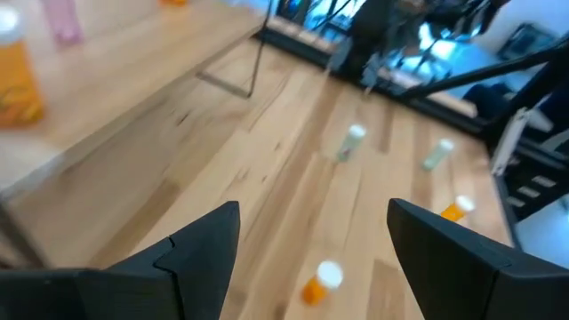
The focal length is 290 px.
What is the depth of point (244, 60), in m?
0.635
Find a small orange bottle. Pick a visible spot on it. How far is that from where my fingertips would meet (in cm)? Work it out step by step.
Where the fingertips would meet: at (314, 213), depth ≈ 11.0 cm
Small orange bottle: at (324, 283), depth ≈ 27.5 cm
Forward = object depth - fingertip depth = 27.5 - 11.0 = 16.5 cm
Right of the fingertips ≈ 2.6 cm
Down from the fingertips ≈ 9.6 cm
Total distance = sqrt(forward^2 + right^2 + down^2) = sqrt(16.5^2 + 2.6^2 + 9.6^2) = 19.3 cm
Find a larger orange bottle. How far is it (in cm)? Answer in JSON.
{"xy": [20, 97], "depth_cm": 18.5}
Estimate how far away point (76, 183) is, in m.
0.335
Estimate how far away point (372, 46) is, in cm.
65.4
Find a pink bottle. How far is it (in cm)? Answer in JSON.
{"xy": [60, 17], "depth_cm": 26.5}
